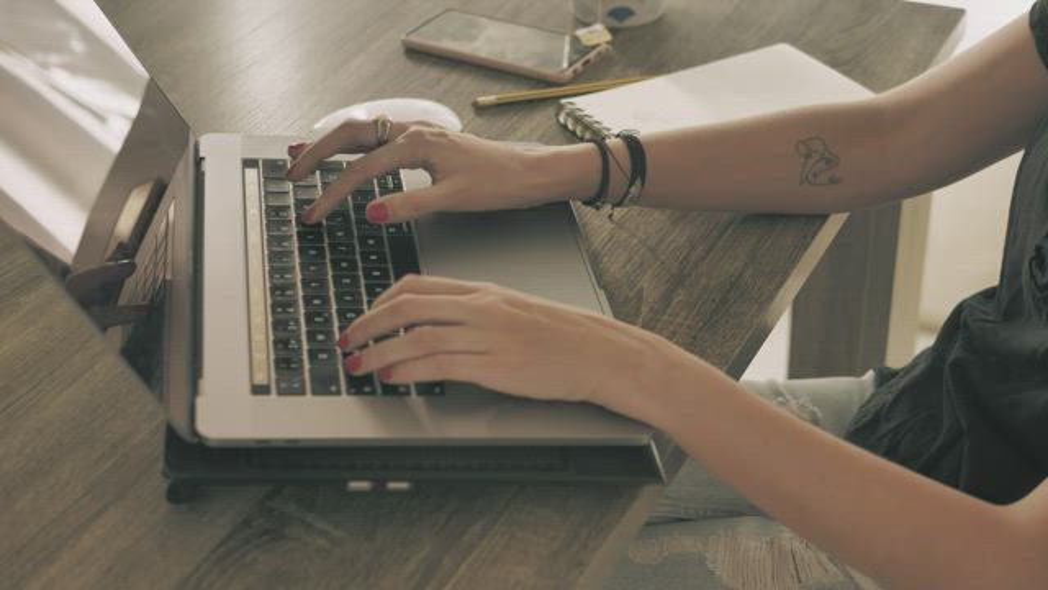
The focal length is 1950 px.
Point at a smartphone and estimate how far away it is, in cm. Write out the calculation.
Pixel: (503, 46)
Opposite edges: (405, 35), (595, 59)
Apparent span = √((595 - 405)² + (59 - 35)²) = 192 px
Actual span ≈ 14.7 cm
Depth = focal length · actual span / apparent span = 1950 · 14.7 / 192 = 149.3 cm
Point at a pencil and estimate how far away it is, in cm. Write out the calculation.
Pixel: (554, 92)
Opposite edges: (474, 104), (649, 77)
Apparent span = √((649 - 474)² + (104 - 77)²) = 177 px
Actual span ≈ 13.0 cm
Depth = focal length · actual span / apparent span = 1950 · 13.0 / 177 = 143.2 cm
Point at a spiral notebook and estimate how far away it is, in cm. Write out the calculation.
Pixel: (711, 94)
Opposite edges: (557, 117), (868, 90)
Apparent span = √((868 - 557)² + (117 - 90)²) = 312 px
Actual span ≈ 23.0 cm
Depth = focal length · actual span / apparent span = 1950 · 23.0 / 312 = 143.8 cm
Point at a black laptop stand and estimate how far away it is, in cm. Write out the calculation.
Pixel: (400, 467)
Opposite edges: (164, 467), (660, 467)
Apparent span = 660 - 164 = 496 px
Actual span ≈ 27.6 cm
Depth = focal length · actual span / apparent span = 1950 · 27.6 / 496 = 108.5 cm
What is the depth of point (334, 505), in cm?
108.3
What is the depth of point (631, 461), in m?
1.098
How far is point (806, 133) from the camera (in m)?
1.344
